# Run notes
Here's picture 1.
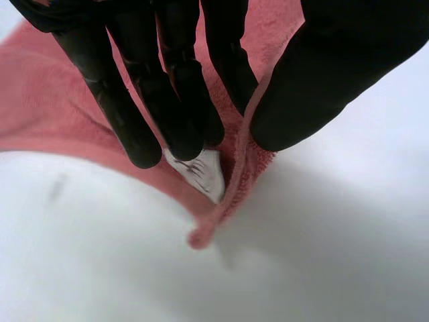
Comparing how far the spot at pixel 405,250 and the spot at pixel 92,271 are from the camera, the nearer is the spot at pixel 405,250.
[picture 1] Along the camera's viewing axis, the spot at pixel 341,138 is 21.1cm out.
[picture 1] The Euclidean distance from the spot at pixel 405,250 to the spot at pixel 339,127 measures 10.1cm.
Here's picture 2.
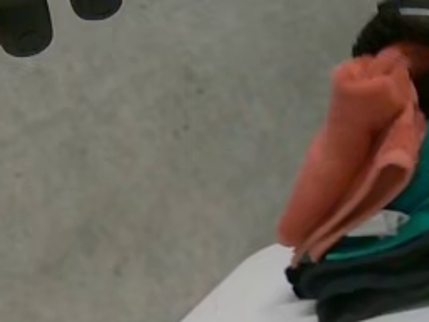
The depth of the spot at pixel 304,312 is 66.1cm.
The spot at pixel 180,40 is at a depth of 100.2cm.
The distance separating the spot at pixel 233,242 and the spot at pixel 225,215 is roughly 4.1cm.
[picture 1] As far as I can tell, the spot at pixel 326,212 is 19.7cm from the camera.
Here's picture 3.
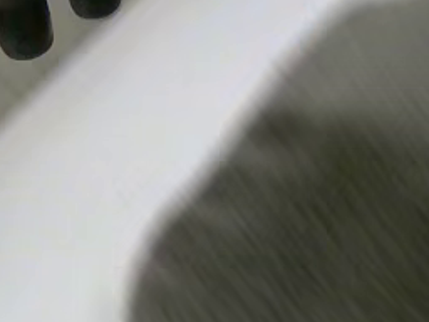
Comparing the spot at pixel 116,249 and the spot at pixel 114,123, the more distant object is the spot at pixel 114,123.
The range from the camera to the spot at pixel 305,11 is 42.1cm.
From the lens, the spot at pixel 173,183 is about 35.3cm away.
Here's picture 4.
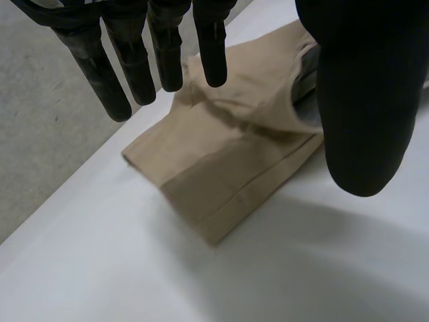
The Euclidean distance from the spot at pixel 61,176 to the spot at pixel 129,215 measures 37.7cm.
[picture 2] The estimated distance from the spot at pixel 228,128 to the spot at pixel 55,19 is 31.0cm.
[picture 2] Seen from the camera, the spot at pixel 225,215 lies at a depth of 96.6cm.
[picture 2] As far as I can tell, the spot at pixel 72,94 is 82.8cm from the camera.
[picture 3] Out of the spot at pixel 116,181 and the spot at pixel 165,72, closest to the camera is the spot at pixel 116,181.
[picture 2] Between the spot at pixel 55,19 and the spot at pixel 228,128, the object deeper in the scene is the spot at pixel 228,128.
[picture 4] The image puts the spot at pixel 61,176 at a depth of 54.9cm.
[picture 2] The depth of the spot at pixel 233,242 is 96.2cm.
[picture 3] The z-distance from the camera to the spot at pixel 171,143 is 39.2cm.
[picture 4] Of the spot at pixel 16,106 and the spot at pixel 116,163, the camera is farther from the spot at pixel 16,106.
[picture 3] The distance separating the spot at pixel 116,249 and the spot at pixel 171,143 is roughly 8.3cm.
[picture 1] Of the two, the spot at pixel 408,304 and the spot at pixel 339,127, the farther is the spot at pixel 339,127.
